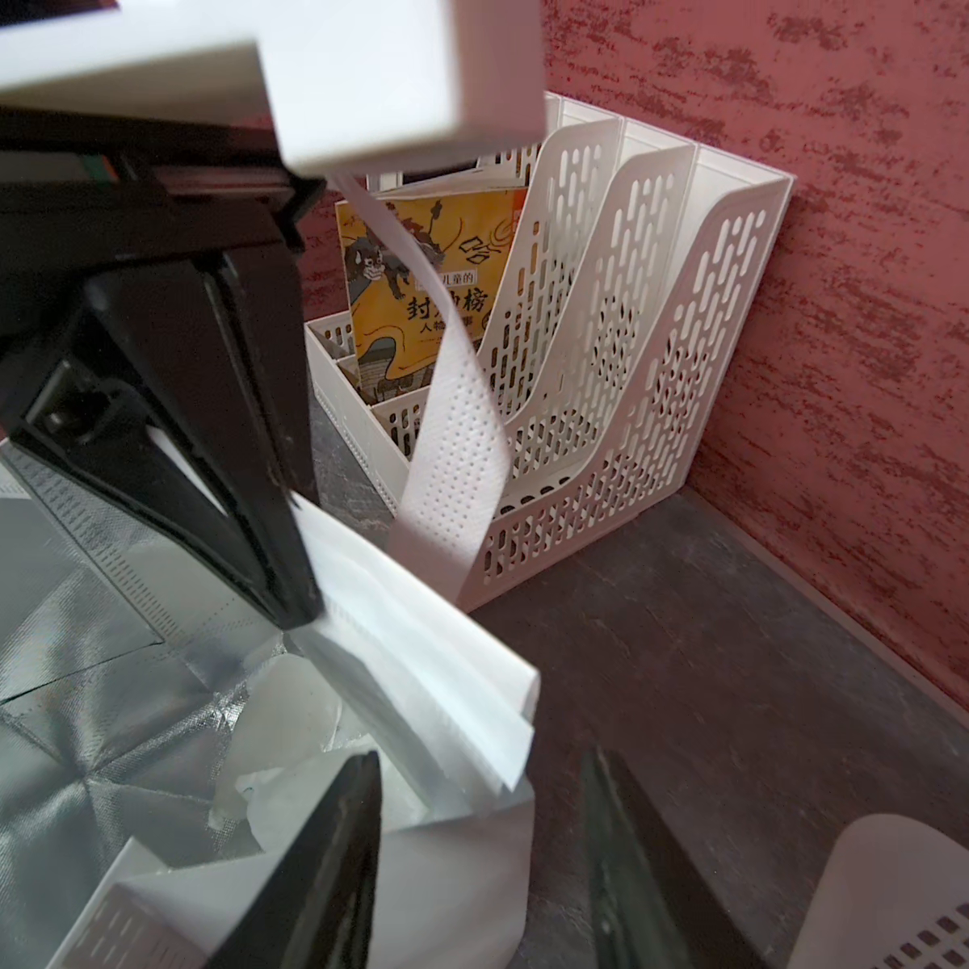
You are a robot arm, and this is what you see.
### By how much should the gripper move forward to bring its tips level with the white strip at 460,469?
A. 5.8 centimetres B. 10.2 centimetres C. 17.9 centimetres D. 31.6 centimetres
A

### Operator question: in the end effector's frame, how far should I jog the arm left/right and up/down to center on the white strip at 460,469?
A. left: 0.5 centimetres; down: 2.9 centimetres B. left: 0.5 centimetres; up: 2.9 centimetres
B

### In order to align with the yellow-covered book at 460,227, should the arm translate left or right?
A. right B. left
B

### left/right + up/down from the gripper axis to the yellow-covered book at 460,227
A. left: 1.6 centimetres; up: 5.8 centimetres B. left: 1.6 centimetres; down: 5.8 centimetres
A

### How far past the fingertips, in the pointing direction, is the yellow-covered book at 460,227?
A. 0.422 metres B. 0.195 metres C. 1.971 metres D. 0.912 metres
A

